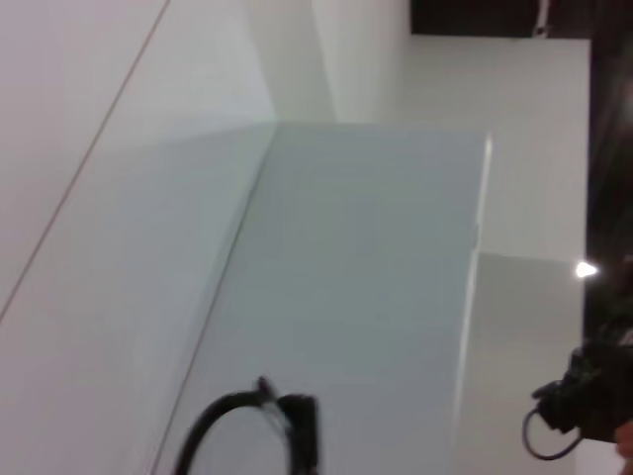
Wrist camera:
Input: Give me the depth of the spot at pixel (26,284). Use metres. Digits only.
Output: 0.581
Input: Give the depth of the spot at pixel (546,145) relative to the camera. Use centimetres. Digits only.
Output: 240.3
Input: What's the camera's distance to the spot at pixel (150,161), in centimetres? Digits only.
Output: 76.7
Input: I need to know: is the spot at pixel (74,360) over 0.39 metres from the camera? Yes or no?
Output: Yes
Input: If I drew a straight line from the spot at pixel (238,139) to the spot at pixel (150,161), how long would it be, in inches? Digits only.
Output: 10.6
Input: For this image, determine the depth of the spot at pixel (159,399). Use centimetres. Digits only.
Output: 84.1
